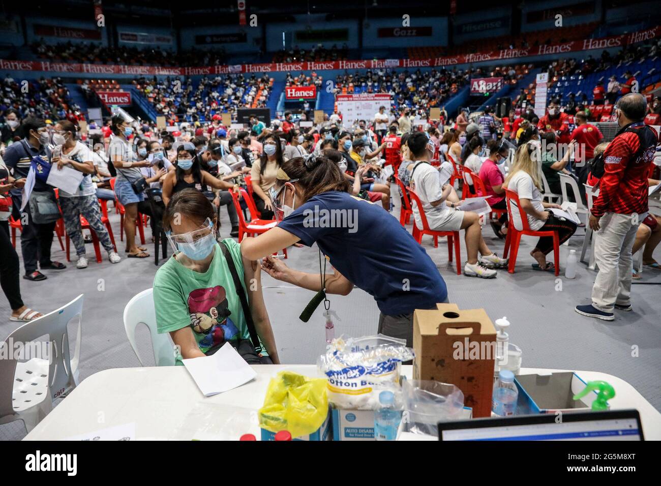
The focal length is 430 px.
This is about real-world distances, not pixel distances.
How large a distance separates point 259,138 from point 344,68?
62.2 feet

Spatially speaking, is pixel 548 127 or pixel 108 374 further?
pixel 548 127

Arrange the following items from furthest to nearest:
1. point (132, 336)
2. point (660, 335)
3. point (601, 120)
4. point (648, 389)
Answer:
1. point (601, 120)
2. point (660, 335)
3. point (648, 389)
4. point (132, 336)

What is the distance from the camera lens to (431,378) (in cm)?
113

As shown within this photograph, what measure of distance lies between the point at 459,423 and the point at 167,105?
82.6ft

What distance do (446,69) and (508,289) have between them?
23.4 metres

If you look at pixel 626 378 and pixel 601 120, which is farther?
pixel 601 120

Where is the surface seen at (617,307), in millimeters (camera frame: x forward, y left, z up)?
(3467, -2310, -522)

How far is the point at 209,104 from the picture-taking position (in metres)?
24.9

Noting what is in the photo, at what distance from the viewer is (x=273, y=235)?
5.46 feet

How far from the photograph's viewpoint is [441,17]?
86.9 ft

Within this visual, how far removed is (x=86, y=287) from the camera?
428 cm

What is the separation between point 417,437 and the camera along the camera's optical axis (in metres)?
1.12

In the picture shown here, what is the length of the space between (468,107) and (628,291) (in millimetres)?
19417

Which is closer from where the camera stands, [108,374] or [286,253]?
[108,374]

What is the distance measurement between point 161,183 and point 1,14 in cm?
2446

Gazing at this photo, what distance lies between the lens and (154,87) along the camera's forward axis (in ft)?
78.4

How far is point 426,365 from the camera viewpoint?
3.67 feet

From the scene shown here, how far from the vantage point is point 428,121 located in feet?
43.6

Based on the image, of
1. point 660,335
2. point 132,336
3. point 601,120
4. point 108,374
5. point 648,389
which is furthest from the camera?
point 601,120

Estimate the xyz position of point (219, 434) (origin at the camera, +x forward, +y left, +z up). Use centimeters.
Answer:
(121, 31, -54)

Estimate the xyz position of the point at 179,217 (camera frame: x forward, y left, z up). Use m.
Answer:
(1.78, 0.62, 0.11)

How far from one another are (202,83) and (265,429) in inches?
1096
